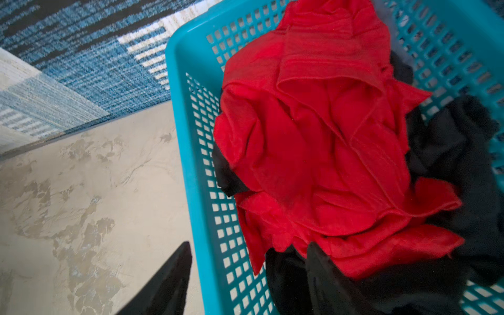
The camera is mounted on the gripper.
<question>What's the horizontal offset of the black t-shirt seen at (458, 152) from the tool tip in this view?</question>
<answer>Right 0.160 m.</answer>
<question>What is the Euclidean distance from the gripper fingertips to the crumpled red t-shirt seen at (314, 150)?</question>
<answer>0.097 m.</answer>
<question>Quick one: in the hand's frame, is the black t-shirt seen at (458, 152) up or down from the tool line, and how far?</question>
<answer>Up 0.029 m.</answer>
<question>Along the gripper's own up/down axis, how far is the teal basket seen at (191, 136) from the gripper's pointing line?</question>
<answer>Up 0.027 m.</answer>
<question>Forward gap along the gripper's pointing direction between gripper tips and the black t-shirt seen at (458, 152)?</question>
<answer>0.057 m.</answer>
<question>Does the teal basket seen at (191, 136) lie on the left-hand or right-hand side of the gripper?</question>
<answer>Left.</answer>
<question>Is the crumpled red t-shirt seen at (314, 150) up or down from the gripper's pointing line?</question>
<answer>Up.</answer>
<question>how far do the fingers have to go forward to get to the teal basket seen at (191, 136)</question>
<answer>0.096 m.</answer>
